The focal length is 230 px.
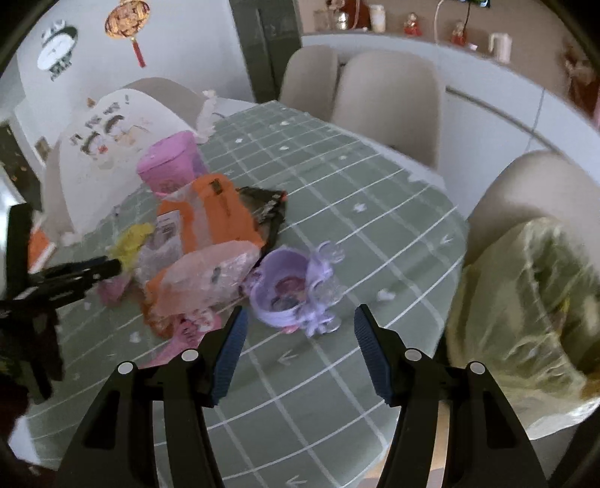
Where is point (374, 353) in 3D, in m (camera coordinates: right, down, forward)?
(0.030, 0.041, 0.084)

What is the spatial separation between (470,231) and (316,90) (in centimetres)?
93.8

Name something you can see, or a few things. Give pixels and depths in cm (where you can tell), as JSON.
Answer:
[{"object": "purple plastic cup", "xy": [281, 285], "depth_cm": 19.9}, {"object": "orange wrapper", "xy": [218, 214], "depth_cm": 21.8}, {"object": "black wrapper", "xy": [266, 207], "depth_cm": 24.5}, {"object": "yellowish plastic bag", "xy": [525, 300]}]

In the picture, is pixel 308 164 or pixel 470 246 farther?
pixel 308 164

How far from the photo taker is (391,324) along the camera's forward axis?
17.7 centimetres

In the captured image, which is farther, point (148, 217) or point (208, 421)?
point (148, 217)

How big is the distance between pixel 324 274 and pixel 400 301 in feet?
0.261

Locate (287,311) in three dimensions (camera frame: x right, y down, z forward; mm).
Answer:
(-9, 41, 158)

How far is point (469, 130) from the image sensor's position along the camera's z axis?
0.624 m

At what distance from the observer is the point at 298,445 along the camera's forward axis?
130 millimetres

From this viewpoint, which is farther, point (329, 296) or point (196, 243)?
point (196, 243)

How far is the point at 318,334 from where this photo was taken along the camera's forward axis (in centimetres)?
18.1

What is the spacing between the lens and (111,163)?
1.133ft

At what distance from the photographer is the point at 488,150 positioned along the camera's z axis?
603 millimetres

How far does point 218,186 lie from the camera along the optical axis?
23.7cm

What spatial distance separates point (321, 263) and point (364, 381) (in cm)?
9.8

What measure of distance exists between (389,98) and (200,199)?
779 millimetres

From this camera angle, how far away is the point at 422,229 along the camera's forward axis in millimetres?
227
